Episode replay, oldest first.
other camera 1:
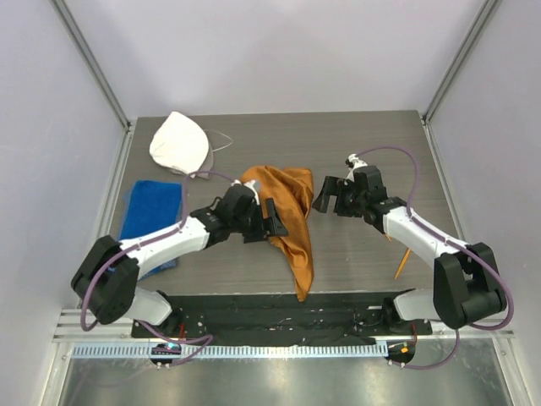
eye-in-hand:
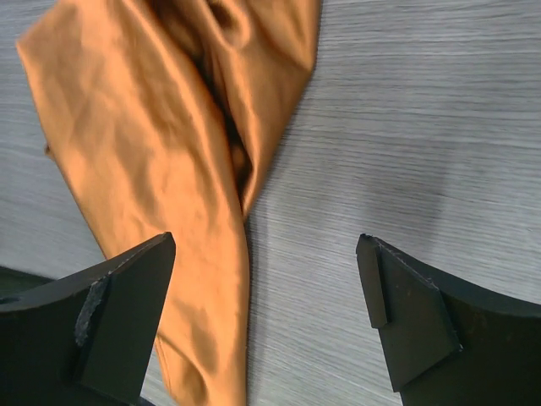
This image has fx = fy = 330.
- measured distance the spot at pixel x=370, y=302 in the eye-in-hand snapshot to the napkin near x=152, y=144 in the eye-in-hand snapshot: 19.7 cm.
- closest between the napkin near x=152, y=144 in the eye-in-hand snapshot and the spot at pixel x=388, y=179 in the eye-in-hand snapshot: The spot at pixel x=388, y=179 in the eye-in-hand snapshot.
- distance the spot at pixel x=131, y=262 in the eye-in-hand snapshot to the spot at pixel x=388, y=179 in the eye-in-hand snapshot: 15.2 cm.
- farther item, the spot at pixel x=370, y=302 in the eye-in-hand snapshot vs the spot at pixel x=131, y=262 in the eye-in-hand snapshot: The spot at pixel x=370, y=302 in the eye-in-hand snapshot.
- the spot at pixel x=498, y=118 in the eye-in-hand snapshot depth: 17.1 cm.
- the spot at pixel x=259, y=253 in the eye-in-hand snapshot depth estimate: 24.7 cm.
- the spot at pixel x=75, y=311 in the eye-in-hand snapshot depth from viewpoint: 7.6 cm.
